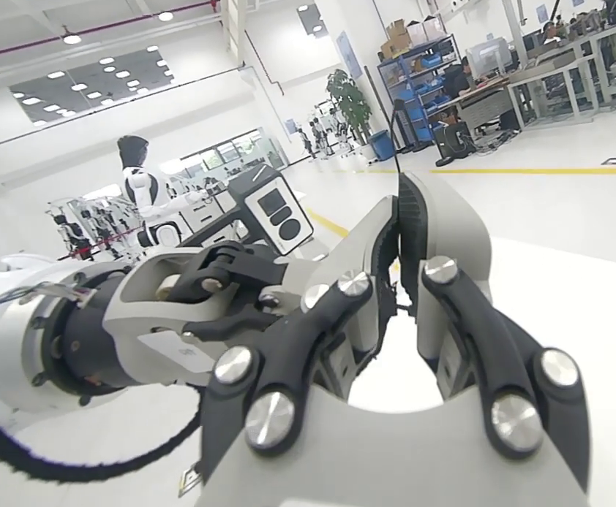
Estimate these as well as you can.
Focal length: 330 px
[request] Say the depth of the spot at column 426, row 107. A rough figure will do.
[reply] 14 feet.
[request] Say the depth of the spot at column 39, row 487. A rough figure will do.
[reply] 7 feet.
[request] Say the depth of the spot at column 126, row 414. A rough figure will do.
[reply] 8 feet.
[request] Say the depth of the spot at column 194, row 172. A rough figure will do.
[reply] 25 feet.
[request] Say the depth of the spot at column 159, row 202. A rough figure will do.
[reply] 9 feet.
